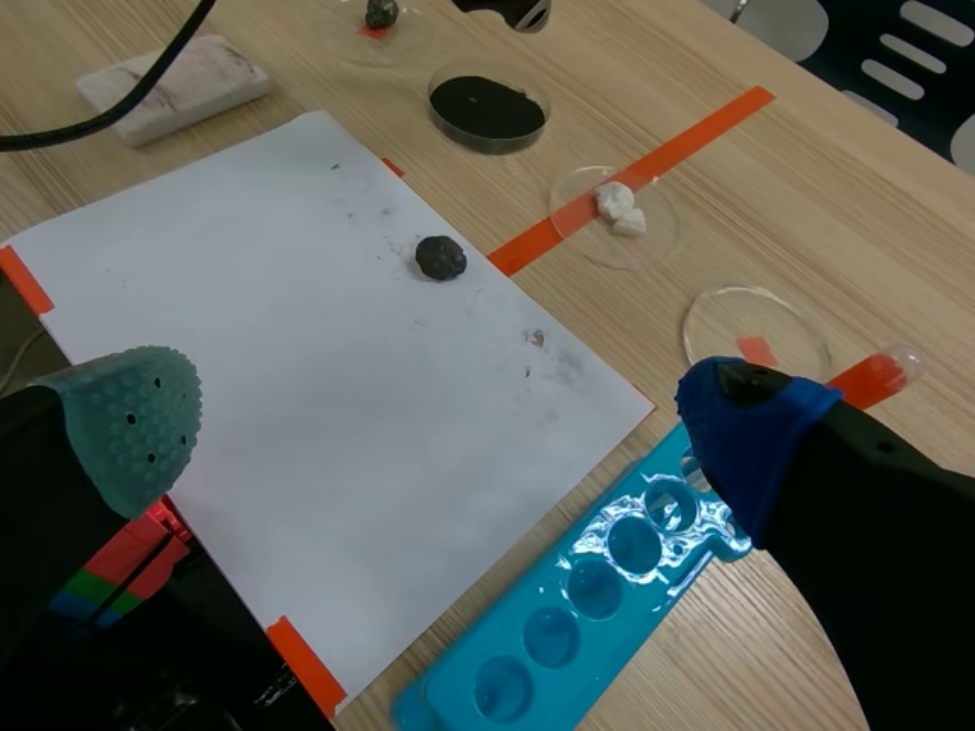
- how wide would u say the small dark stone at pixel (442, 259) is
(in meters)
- About 0.026 m across.
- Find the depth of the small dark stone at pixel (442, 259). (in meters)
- 0.344 m, roughly.
